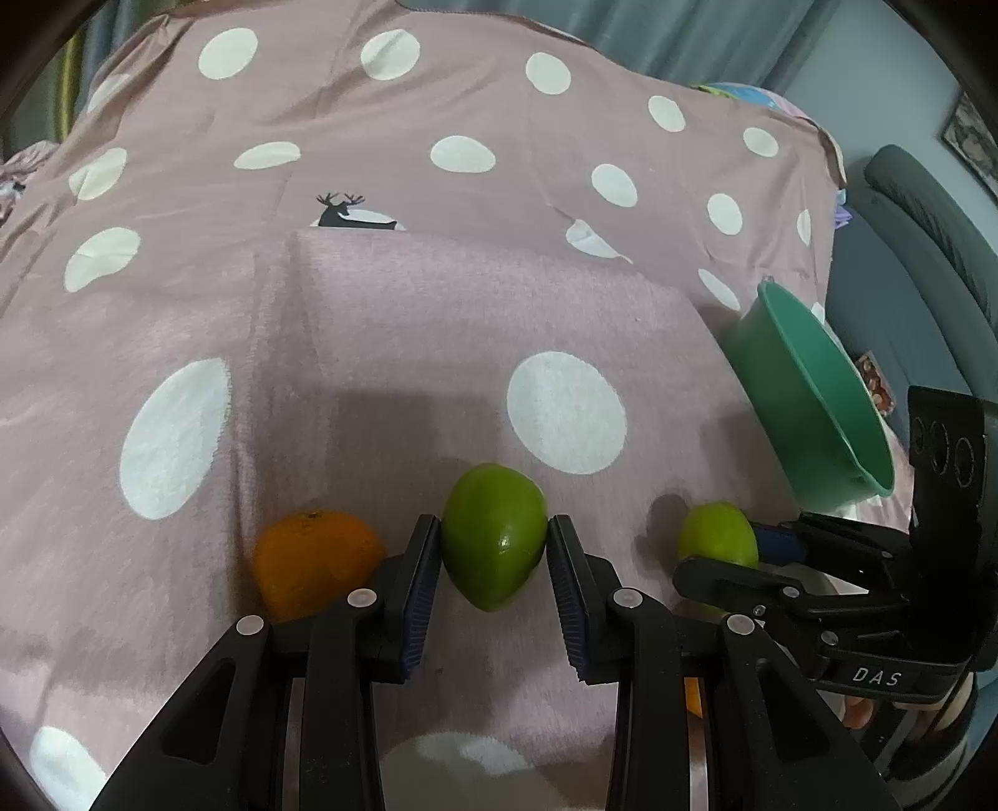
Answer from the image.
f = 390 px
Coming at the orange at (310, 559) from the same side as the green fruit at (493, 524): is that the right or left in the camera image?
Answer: right
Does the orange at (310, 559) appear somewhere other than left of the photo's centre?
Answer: no
